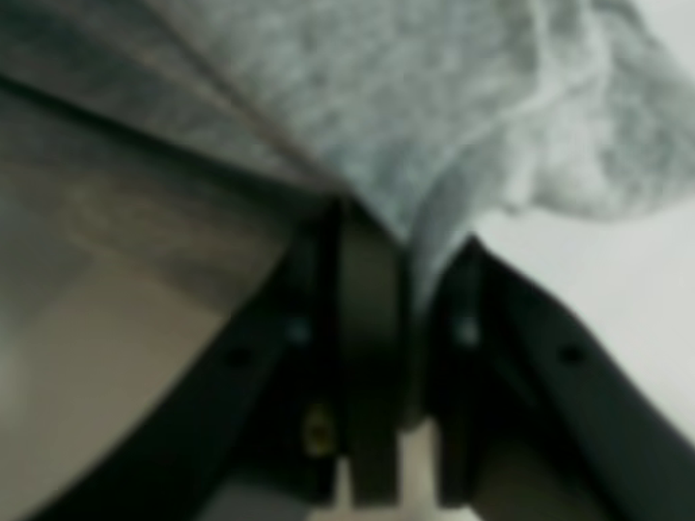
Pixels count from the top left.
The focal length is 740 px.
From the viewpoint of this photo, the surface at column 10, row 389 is 14 centimetres away.
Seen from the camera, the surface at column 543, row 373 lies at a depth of 8 centimetres.
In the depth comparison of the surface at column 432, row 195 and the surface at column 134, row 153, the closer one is the surface at column 432, row 195.
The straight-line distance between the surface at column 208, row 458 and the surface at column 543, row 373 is 4 centimetres.
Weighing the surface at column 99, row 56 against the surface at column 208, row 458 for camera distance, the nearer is the surface at column 208, row 458.
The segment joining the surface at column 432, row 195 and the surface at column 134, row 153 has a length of 5 centimetres.
